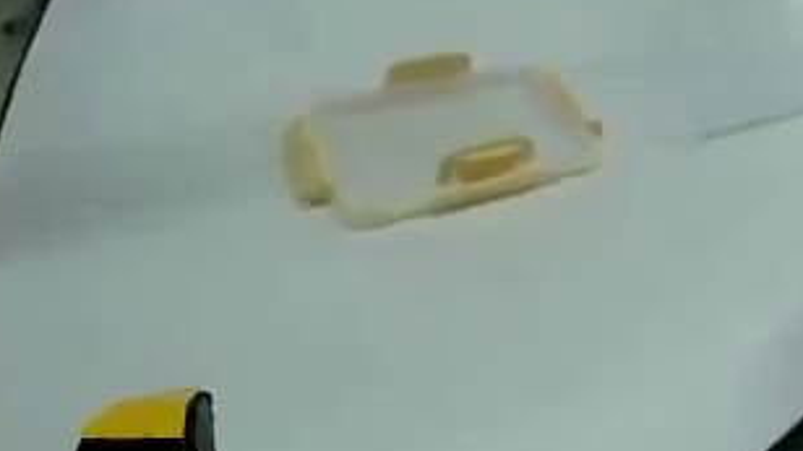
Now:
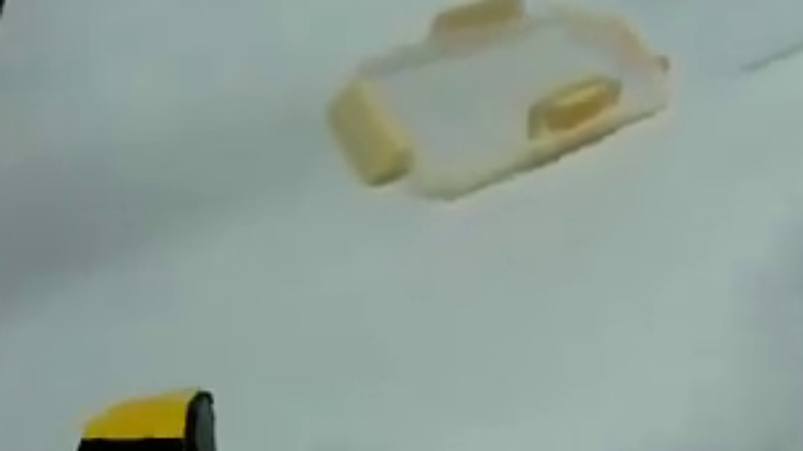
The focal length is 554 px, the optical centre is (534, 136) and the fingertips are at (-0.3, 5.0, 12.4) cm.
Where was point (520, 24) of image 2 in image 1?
[468, 80]
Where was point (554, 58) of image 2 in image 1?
[489, 115]
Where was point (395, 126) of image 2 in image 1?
[325, 162]
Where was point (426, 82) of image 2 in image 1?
[368, 125]
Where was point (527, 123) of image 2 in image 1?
[439, 172]
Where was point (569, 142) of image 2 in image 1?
[484, 192]
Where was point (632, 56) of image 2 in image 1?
[567, 117]
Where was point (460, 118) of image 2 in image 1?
[389, 160]
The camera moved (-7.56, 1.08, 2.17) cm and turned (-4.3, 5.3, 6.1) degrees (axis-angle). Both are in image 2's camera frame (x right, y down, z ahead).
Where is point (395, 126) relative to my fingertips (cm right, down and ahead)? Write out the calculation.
Match in image 1: (325, 162)
Lens distortion: small
With the camera's turn undone = (325, 162) rotated by (4.3, -5.3, -6.1) degrees = (267, 146)
Parallax in x = 267 − 395 = -128 px
Pixels from centre = 267 − 534 = -267 px
Depth = (focal length × move right − pixels from centre × move ahead) ÷ parallax = (554 × (-7.56) − (-267) × 2.17) ÷ (-128) = (-4188.24 − (-579.39)) ÷ (-128) = -3608.85 ÷ (-128) = 28.2 cm
Right of the camera = (x − centre x) × depth ÷ focal length = (395 − 534) × 28.2 ÷ 554 = -7.1 cm
Down from the camera = (y − centre y) × depth ÷ focal length = (126 − 136) × 28.2 ÷ 554 = -0.5 cm
From the fingertips = (right, down, depth) − fingertips = (-7.1, -0.5, 28.2) − (-0.3, 5.0, 12.4) = (-6.8, -5.5, 15.8) cm
Between the fingers? no
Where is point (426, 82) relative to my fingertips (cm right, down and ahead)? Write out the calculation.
Match in image 1: (368, 125)
Lens distortion: small
With the camera's turn undone = (368, 125) rotated by (4.3, -5.3, -6.1) degrees = (307, 103)
Parallax in x = 307 − 426 = -119 px
Pixels from centre = 307 − 534 = -227 px
Depth = (focal length × move right − pixels from centre × move ahead) ÷ parallax = (554 × (-7.56) − (-227) × 2.17) ÷ (-119) = (-4188.24 − (-492.59)) ÷ (-119) = -3695.65 ÷ (-119) = 31.1 cm
Right of the camera ≈ -6.2 cm
Down from the camera ≈ -3.1 cm
From the fingertips = (right, down, depth) − fingertips = (-6.2, -3.1, 31.1) − (-0.3, 5.0, 12.4) = (-5.9, -8.1, 18.7) cm
Between the fingers? no
